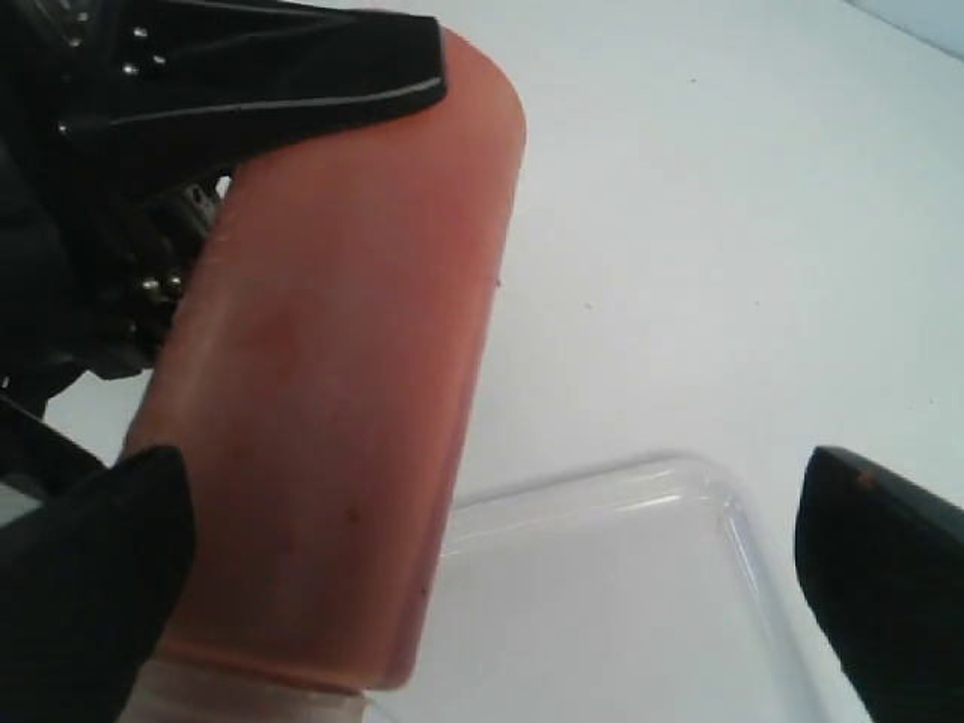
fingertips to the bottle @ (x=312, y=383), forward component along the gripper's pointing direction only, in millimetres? 10 millimetres
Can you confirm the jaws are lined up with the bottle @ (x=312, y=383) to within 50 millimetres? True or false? true
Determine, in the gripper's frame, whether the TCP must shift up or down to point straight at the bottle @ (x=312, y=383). up
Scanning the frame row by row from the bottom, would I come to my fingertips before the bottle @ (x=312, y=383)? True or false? true
